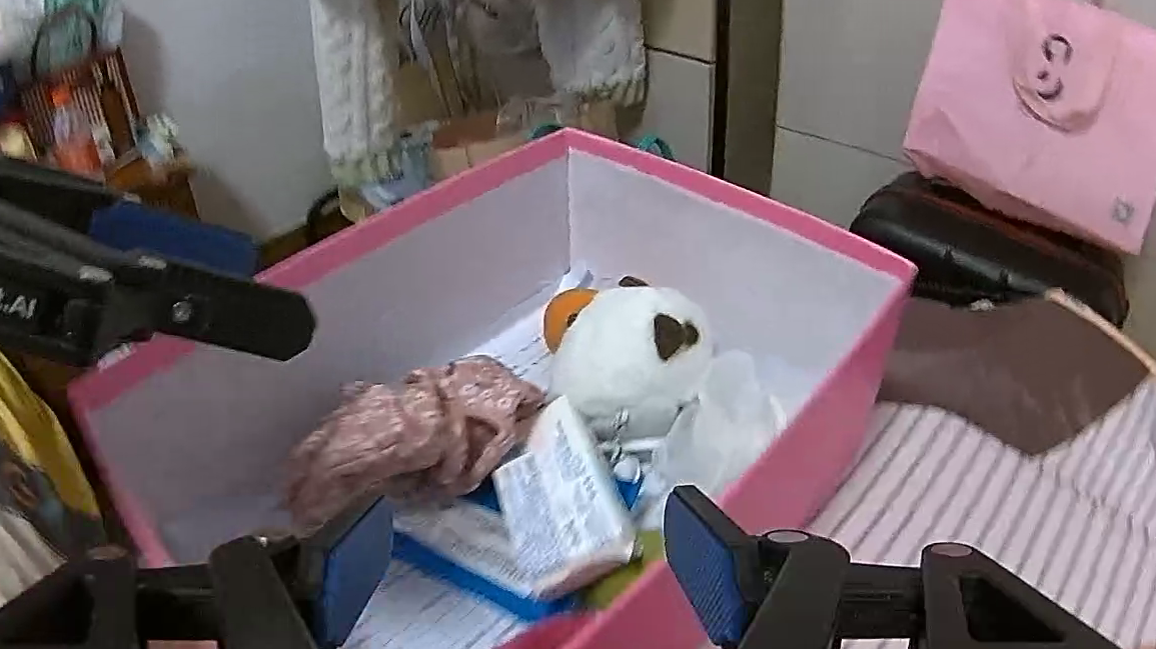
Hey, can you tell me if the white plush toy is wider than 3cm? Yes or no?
yes

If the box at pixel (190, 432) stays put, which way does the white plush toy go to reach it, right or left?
left

